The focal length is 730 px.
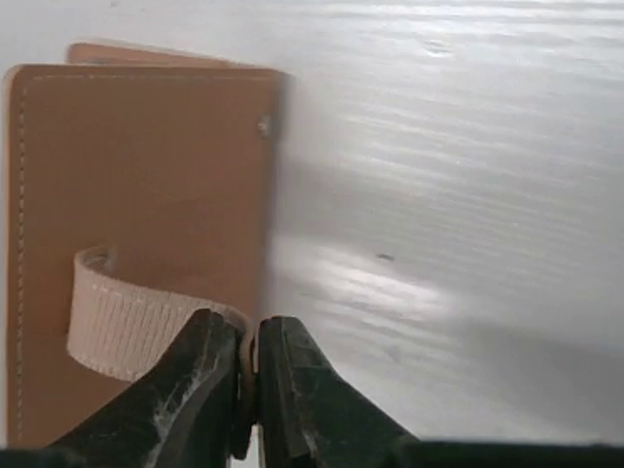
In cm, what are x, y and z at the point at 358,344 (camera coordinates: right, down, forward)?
(1.3, 3.2, 21.0)

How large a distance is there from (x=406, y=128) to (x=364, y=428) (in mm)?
121

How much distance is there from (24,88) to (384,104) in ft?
0.306

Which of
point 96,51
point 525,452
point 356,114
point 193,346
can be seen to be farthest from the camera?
point 96,51

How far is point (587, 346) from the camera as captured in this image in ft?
0.598

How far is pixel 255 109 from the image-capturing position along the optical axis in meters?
0.204

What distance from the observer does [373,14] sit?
0.195 metres

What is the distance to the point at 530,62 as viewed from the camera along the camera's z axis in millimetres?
179

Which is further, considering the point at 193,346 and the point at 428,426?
the point at 428,426

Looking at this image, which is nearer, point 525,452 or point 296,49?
point 525,452

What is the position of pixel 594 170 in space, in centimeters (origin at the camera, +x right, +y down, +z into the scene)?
(6.7, -1.5, 17.6)

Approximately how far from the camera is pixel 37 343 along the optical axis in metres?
0.158

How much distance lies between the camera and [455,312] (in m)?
0.196

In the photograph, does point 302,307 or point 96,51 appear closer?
point 302,307

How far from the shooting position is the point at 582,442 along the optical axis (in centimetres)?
18.6

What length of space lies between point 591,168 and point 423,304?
0.055 metres

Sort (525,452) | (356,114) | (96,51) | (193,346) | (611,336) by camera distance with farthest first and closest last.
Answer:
1. (96,51)
2. (356,114)
3. (611,336)
4. (193,346)
5. (525,452)

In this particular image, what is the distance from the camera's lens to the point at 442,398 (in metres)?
0.201

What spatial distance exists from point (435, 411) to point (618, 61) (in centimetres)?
10.1

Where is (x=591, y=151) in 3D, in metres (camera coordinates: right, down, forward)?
(0.066, -0.019, 0.176)

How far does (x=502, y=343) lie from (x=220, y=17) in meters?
0.122

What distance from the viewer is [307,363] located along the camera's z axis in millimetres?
110

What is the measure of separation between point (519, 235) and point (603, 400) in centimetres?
4.5
